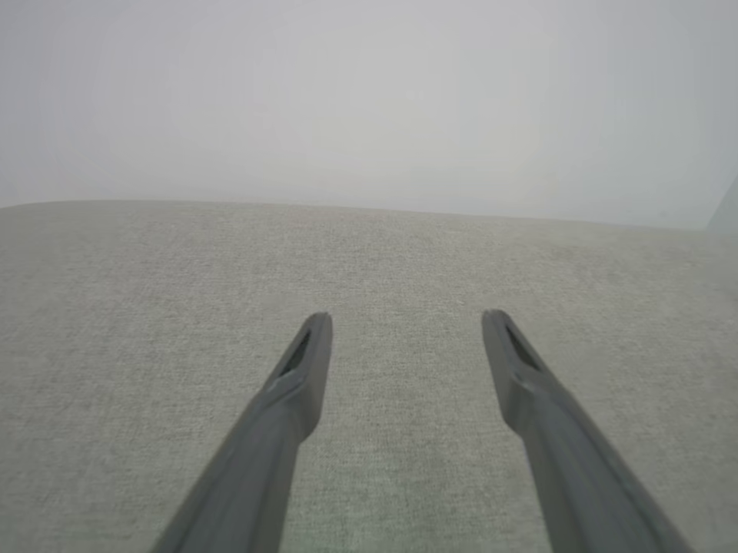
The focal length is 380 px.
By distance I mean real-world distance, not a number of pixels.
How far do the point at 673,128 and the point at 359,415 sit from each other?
2.130ft

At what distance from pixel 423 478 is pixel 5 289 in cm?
28.8

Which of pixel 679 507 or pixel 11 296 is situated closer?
pixel 679 507

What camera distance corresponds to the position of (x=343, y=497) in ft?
0.51

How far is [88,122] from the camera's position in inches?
19.01

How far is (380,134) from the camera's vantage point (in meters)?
0.51

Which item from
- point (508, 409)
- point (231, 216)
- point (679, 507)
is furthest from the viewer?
point (231, 216)

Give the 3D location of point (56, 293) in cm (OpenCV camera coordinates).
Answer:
(-19.6, 1.1, 25.6)

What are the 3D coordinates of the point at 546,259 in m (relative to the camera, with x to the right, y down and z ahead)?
(0.149, -0.014, 0.307)

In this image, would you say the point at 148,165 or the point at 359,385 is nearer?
the point at 359,385

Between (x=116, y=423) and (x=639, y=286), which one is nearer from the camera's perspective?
(x=116, y=423)

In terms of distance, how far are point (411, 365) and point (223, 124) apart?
42.7 centimetres

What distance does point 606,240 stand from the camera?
353 mm

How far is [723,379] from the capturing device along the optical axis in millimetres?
202

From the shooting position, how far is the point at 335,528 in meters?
0.15

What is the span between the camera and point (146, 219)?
1.152 feet

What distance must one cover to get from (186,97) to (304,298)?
1.194 ft

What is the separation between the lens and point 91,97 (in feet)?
1.53

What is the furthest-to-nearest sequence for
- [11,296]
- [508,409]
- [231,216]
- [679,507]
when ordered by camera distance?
[231,216]
[11,296]
[679,507]
[508,409]

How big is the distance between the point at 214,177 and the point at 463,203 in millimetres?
354

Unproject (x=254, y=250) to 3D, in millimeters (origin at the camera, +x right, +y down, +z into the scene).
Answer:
(-87, -21, 301)

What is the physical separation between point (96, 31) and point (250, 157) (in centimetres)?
20.3

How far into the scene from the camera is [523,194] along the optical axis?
573mm
